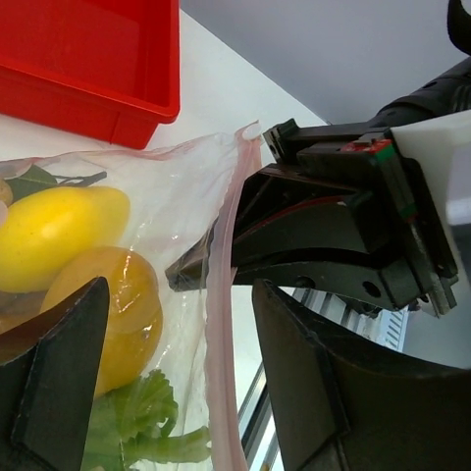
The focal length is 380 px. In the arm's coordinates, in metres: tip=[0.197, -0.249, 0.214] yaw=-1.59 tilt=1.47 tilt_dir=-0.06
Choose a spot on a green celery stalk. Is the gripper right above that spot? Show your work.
Green celery stalk: at (137, 427)
Going straight down, the gripper lands at: (139, 336)
Error right in the picture: about 0.005 m
Error up in the picture: about -0.041 m
Picture right, in the arm's axes = (cos(yaw), sin(yaw)) = (cos(-1.59), sin(-1.59)) = (-0.019, -1.000)
Picture up, in the arm's axes = (-sin(yaw), cos(yaw)) = (1.000, -0.019)
Move = error right * picture right + error up * picture up = 0.005 * (-0.019, -1.000) + (-0.041) * (1.000, -0.019) = (-0.041, -0.004) m
Goal = tip + move = (0.197, -0.249) + (-0.041, -0.004) = (0.156, -0.253) m
Distance to move = sqrt((-0.041)^2 + (-0.004)^2) = 0.041 m
Lined up (within 0.02 m)? 0.041 >= 0.02, so no
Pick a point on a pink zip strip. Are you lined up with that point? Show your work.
Pink zip strip: at (220, 324)
Going straight down, the gripper lands at: (139, 336)
Error right in the picture: about 0.025 m
Error up in the picture: about -0.005 m (measured parallel to the ground, though from here the point appears above the landing spot)
Picture right, in the arm's axes = (cos(yaw), sin(yaw)) = (cos(-1.59), sin(-1.59)) = (-0.019, -1.000)
Picture up, in the arm's axes = (-sin(yaw), cos(yaw)) = (1.000, -0.019)
Move = error right * picture right + error up * picture up = 0.025 * (-0.019, -1.000) + (-0.005) * (1.000, -0.019) = (-0.005, -0.025) m
Goal = tip + move = (0.197, -0.249) + (-0.005, -0.025) = (0.192, -0.274) m
Distance to move = sqrt((-0.005)^2 + (-0.025)^2) = 0.025 m
Lined up (within 0.02 m)? 0.025 >= 0.02, so no
